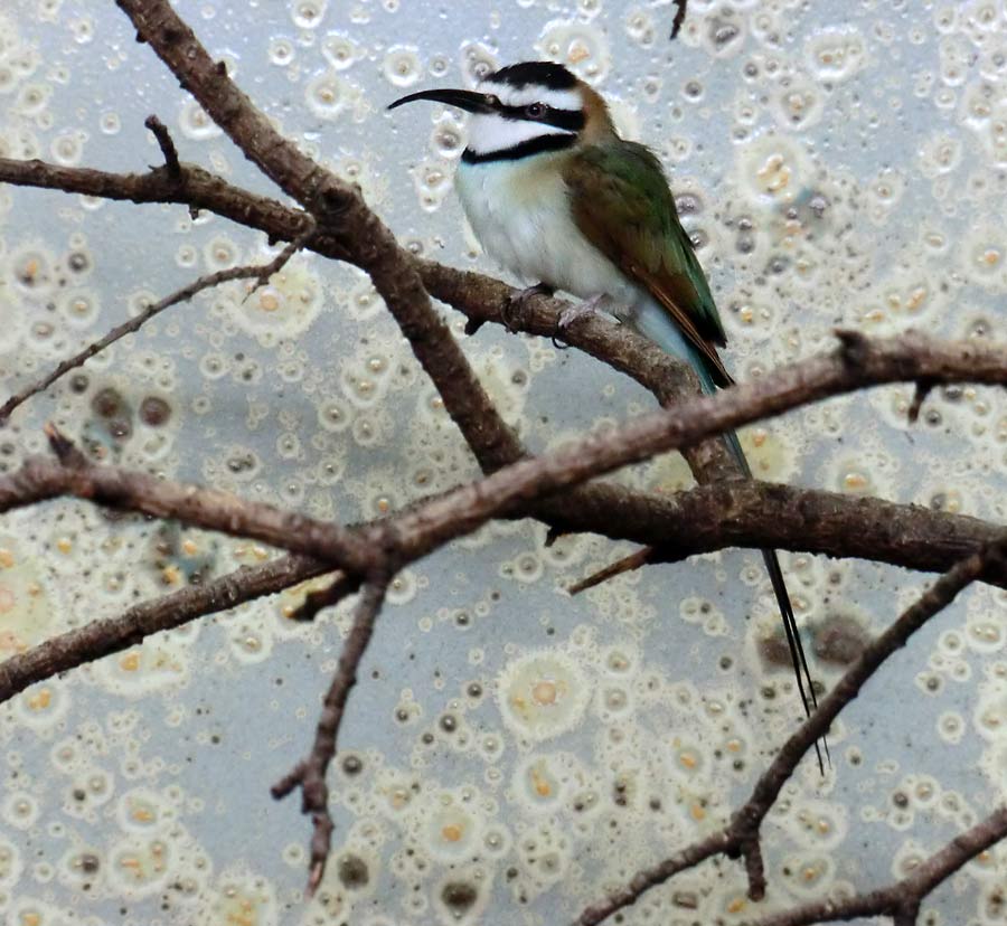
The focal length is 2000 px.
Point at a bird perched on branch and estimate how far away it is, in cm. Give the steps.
Pixel: (590, 229)
Opposite edges: (495, 73), (819, 761)
Size in the image = √((819 − 495)² + (761 − 73)²) = 760 px
True size ≈ 24.0 cm
Distance from the camera = focal length × true size / size in the image = 2000 × 24.0 / 760 = 63.2 cm
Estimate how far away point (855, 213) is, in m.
0.675
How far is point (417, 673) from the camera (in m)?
0.647
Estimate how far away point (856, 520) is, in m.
0.505
